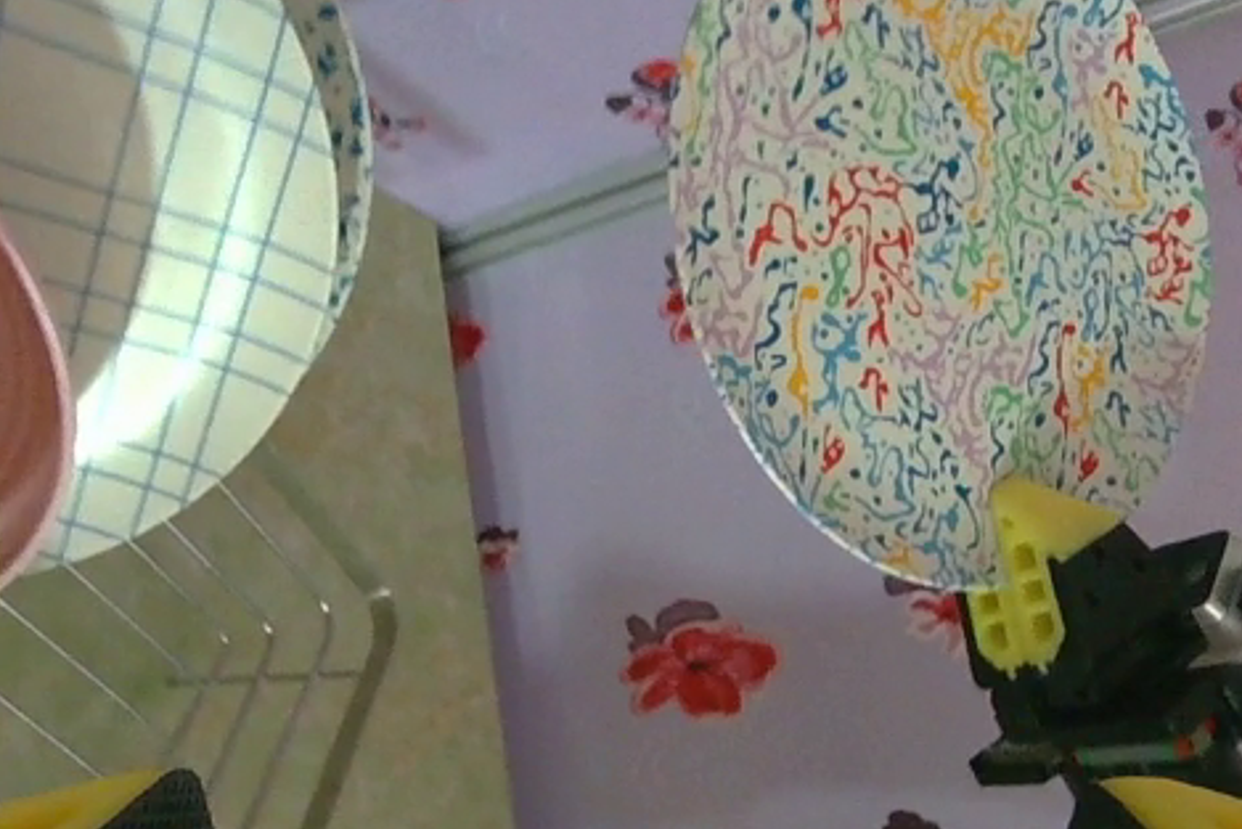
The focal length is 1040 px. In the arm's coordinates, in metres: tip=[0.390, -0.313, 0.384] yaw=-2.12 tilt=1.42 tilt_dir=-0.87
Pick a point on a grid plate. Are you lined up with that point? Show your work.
Grid plate: at (128, 149)
Going straight down, the gripper lands: left of the picture
Offset right in the picture ≈ 0.008 m
Offset up in the picture ≈ 0.211 m
Picture right, in the arm's axes = (cos(yaw), sin(yaw)) = (cos(-2.12), sin(-2.12)) = (-0.522, -0.853)
Picture up, in the arm's axes = (-sin(yaw), cos(yaw)) = (0.853, -0.522)
Move = offset right × picture right + offset up × picture up = 0.008 × (-0.522, -0.853) + 0.211 × (0.853, -0.522) = (0.176, -0.117) m
Goal = tip + move = (0.390, -0.313) + (0.176, -0.117) = (0.566, -0.430) m
Distance to move = √(0.176² + (-0.117)²) = 0.211 m
Lined up (within 0.02 m)? 0.211 ≥ 0.02, so no
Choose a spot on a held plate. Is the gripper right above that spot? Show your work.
Held plate: at (933, 229)
Going straight down, the gripper lands: left of the picture
Offset right in the picture ≈ 0.163 m
Offset up in the picture ≈ 0.249 m
Picture right, in the arm's axes = (cos(yaw), sin(yaw)) = (cos(-2.12), sin(-2.12)) = (-0.522, -0.853)
Picture up, in the arm's axes = (-sin(yaw), cos(yaw)) = (0.853, -0.522)
Move = offset right × picture right + offset up × picture up = 0.163 × (-0.522, -0.853) + 0.249 × (0.853, -0.522) = (0.127, -0.269) m
Goal = tip + move = (0.390, -0.313) + (0.127, -0.269) = (0.517, -0.582) m
Distance to move = √(0.127² + (-0.269)²) = 0.297 m
Lined up (within 0.02 m)? 0.297 ≥ 0.02, so no
